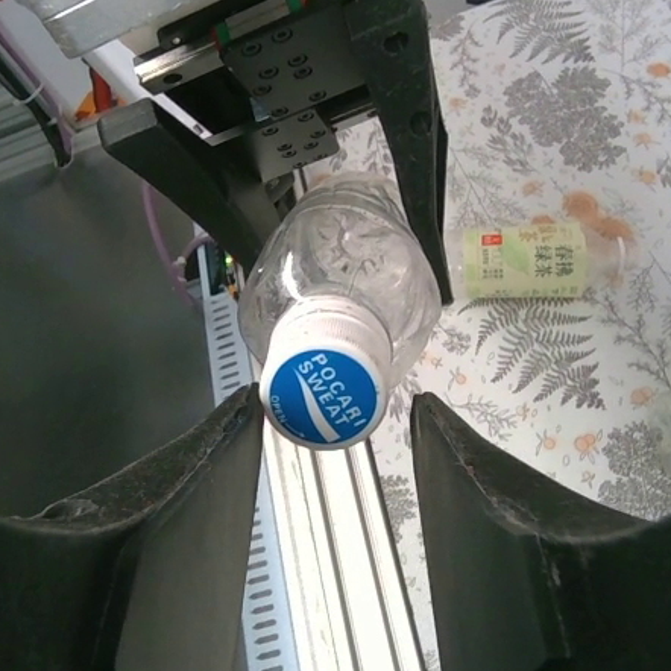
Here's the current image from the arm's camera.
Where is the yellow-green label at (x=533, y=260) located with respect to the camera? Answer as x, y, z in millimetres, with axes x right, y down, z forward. (156, -53, 488)
